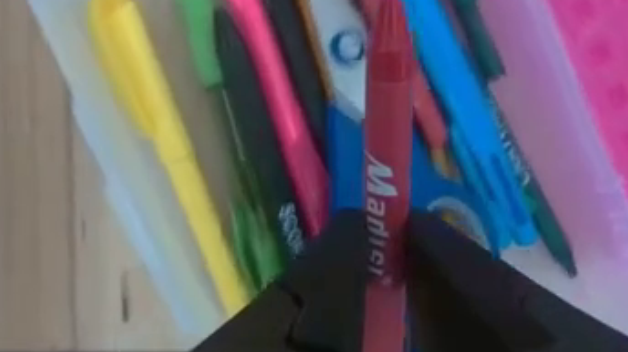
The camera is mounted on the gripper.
**If the green pen at <254, 241> rolls and bumps the red crayon at <391, 62>, does the red crayon at <391, 62> get pushed right or left as the camera sees it?**
Right.

**To keep the green pen at <254, 241> from colliding with the red crayon at <391, 62>, which sideways direction in the image should it not be moved, left or right?**
Right.

**Printing this photo line by line beginning at the top, would the green pen at <254, 241> start printing earlier than the red crayon at <391, 62>?**
No.

**If rows were numbered upward starting from the bottom edge, which of the green pen at <254, 241> or the red crayon at <391, 62> would be in a lower-numbered row?**
The green pen.

